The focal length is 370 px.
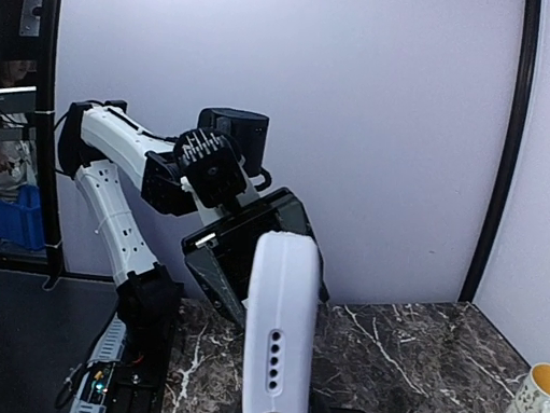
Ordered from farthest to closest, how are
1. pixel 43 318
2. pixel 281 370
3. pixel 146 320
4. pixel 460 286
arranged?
pixel 460 286, pixel 43 318, pixel 146 320, pixel 281 370

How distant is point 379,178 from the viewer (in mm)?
761

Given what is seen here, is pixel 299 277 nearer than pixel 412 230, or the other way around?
pixel 299 277

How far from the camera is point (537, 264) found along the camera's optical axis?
659 mm

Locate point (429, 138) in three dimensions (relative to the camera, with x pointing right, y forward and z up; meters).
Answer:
(0.337, 0.748, 0.150)

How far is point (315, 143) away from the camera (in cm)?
72.1

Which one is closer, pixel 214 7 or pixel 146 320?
pixel 146 320

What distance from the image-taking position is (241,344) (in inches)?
24.38

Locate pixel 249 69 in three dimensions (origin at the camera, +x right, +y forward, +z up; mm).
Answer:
(-48, 658, 256)

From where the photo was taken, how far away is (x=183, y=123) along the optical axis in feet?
2.216

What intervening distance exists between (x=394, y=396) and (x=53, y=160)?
769mm

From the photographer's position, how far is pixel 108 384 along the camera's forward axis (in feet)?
1.544

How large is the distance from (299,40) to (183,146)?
0.504 m

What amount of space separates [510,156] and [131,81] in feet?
2.797

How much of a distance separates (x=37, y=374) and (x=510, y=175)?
1054 millimetres

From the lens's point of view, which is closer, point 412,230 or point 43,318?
point 43,318

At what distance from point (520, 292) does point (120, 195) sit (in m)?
0.846

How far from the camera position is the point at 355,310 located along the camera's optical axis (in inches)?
29.96

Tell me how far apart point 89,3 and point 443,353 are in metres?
0.965

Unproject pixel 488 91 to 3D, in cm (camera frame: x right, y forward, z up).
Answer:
(49.1, 72.8, 27.0)

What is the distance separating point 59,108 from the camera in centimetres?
62.9

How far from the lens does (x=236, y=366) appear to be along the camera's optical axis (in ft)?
1.848

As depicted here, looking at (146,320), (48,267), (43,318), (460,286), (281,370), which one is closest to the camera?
(281,370)
